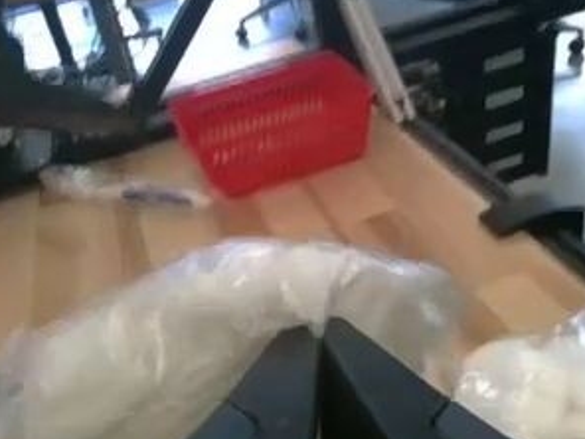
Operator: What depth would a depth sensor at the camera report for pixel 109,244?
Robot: 48.6 cm
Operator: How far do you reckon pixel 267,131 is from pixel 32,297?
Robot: 21.0 cm
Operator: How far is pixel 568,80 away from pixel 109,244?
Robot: 227.7 cm
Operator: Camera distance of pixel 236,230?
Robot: 47.1 cm
